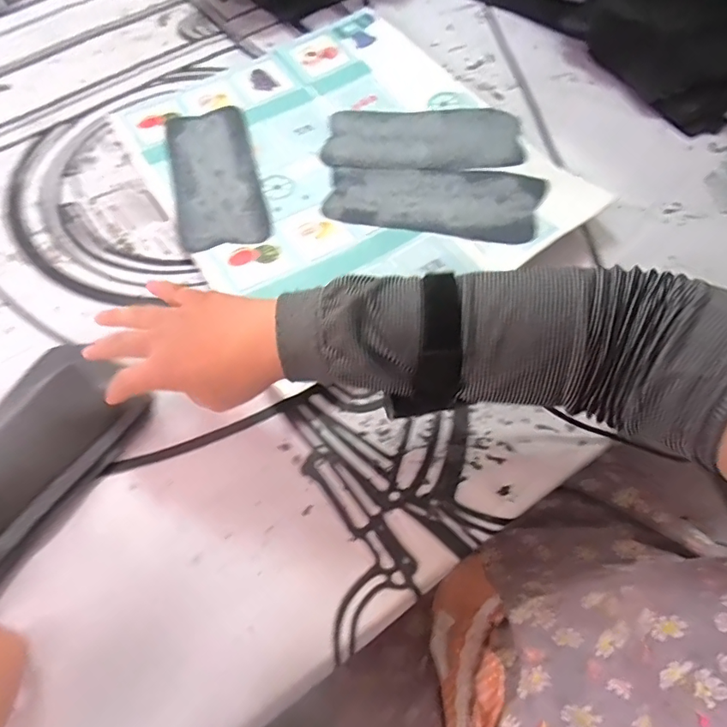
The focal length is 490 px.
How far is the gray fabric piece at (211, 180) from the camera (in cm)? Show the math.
Endpoints: (210, 111), (235, 244)
True size ≈ 15.7 cm
Size in the image = √((235 - 210)² + (244 - 111)²) = 135 px
Distance = focal length × true size / size in the image = 490 × 15.7 / 135 = 57.0 cm
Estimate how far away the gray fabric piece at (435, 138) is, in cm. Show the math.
Endpoints: (322, 146), (522, 147)
True size ≈ 23.9 cm
Size in the image = √((522 - 322)² + (147 - 146)²) = 200 px
Distance = focal length × true size / size in the image = 490 × 23.9 / 200 = 58.6 cm
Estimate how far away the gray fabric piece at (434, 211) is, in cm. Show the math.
Endpoints: (332, 185), (536, 211)
True size ≈ 22.4 cm
Size in the image = √((536 - 332)² + (211 - 185)²) = 206 px
Distance = focal length × true size / size in the image = 490 × 22.4 / 206 = 53.3 cm
